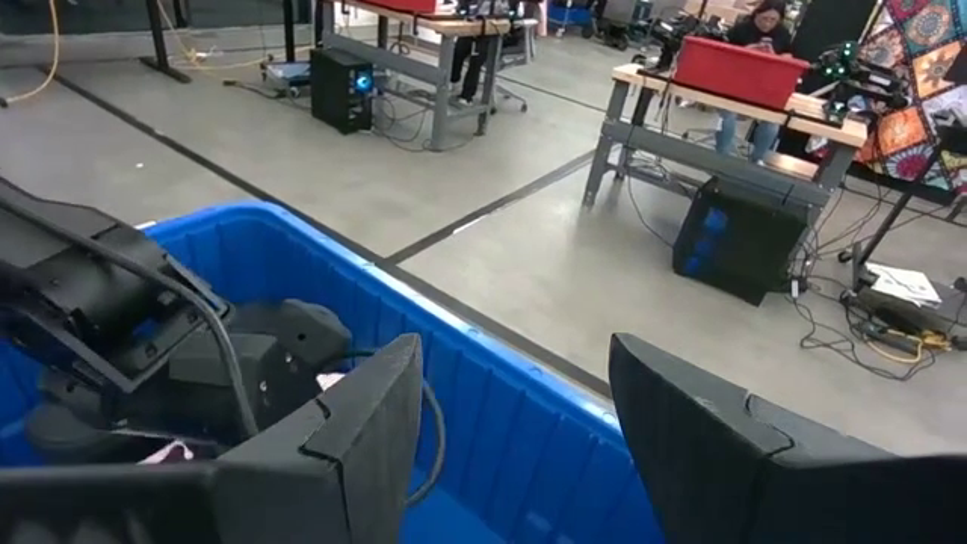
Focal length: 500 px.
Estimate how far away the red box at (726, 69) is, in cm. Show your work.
Physical size ≈ 55.6 cm
Opposite edges: (678, 57), (795, 86)
Size in the image = √((795 − 678)² + (86 − 57)²) = 121 px
Depth = focal length × physical size ÷ size in the image = 500 × 55.6 ÷ 121 = 229.8 cm
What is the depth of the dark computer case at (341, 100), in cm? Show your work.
Physical size ≈ 58.0 cm
Opposite edges: (341, 50), (341, 132)
Size in the image = 132 − 50 = 82 px
Depth = focal length × physical size ÷ size in the image = 500 × 58.0 ÷ 82 = 353.7 cm
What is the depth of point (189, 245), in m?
0.508
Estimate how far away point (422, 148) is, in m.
3.623
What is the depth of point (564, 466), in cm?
38.4
